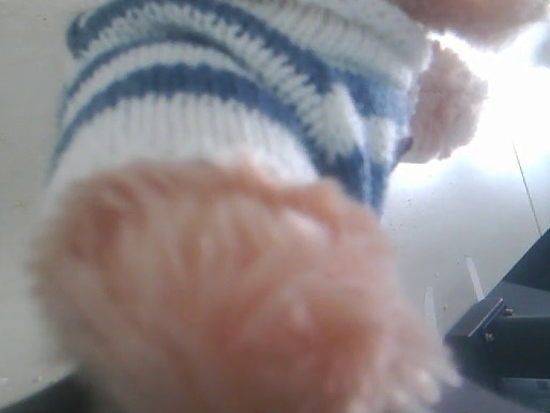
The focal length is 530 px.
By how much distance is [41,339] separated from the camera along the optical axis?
0.256 meters

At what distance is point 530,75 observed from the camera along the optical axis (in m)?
1.062

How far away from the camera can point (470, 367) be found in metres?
0.542

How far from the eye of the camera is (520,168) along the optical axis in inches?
34.53

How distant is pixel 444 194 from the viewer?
63.7 cm

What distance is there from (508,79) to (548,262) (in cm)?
45.2

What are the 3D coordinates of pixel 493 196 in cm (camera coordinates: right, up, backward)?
(30.6, 1.5, -75.6)

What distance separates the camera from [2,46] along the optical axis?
27.0 centimetres

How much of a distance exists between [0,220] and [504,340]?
479mm

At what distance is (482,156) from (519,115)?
24.7 cm

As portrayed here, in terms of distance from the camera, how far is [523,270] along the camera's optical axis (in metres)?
0.946

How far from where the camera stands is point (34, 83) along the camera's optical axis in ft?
0.917

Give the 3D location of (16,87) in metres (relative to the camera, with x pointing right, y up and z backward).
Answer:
(-0.136, 0.063, -0.271)

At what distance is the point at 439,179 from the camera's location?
63.5cm

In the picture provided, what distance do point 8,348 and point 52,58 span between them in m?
0.156

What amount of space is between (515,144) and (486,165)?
0.156m

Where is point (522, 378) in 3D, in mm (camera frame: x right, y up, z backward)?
(238, -165, -533)

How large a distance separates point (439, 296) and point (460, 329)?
0.038 meters
